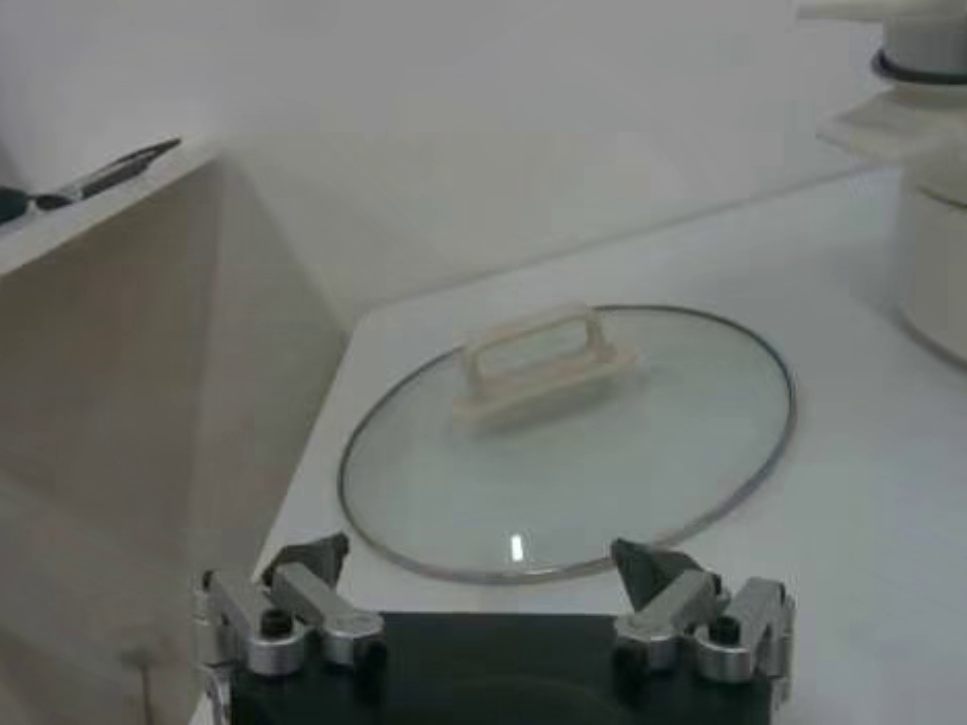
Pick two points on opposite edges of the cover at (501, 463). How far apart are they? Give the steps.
Real size ≈ 27.1 cm
Edge pixels: (343, 512), (790, 376)
Apparent size = √((790 − 343)² + (512 − 376)²) = 467 px
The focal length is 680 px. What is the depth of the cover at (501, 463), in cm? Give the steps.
Depth = focal length × real size ÷ apparent size = 680 × 27.1 ÷ 467 = 39.5 cm
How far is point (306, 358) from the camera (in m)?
0.753
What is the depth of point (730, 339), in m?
0.442
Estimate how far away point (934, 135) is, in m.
0.283
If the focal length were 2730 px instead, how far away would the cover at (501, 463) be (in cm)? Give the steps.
Depth = focal length × real size ÷ apparent size = 2730 × 27.1 ÷ 467 = 158.4 cm
